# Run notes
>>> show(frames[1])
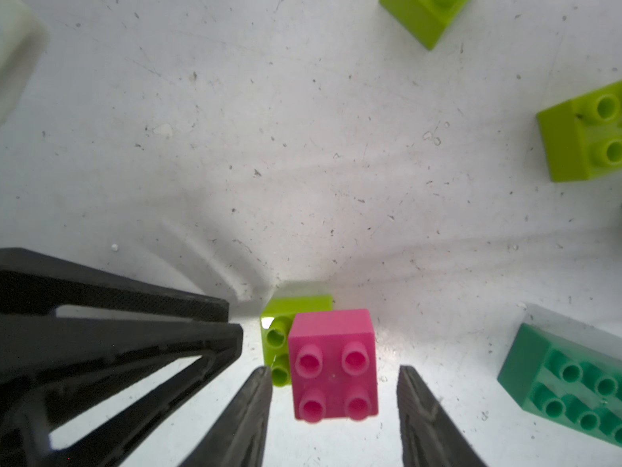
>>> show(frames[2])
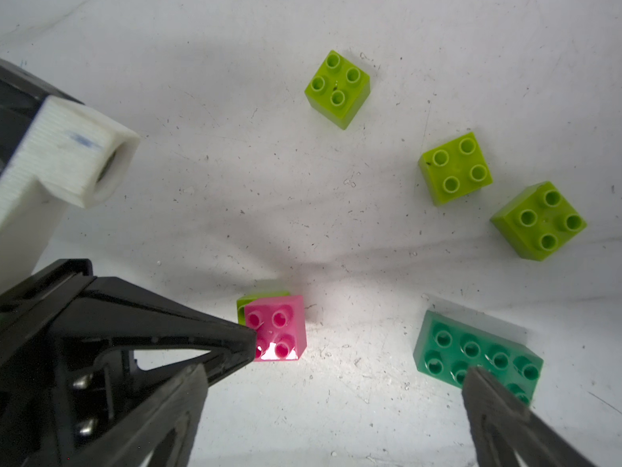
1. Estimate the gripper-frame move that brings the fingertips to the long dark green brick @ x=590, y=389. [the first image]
right 106 mm / down 19 mm / forward 10 mm
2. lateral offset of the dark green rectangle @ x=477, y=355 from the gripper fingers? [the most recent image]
right 79 mm
